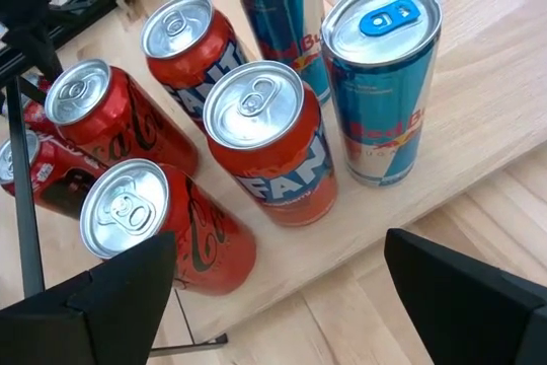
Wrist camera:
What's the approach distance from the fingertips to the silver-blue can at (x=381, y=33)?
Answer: 6.6 centimetres
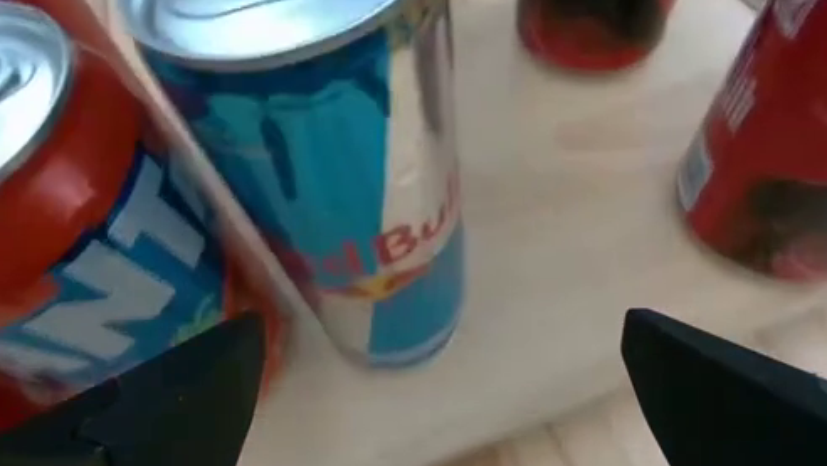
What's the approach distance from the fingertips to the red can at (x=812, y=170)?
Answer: 4.0 centimetres
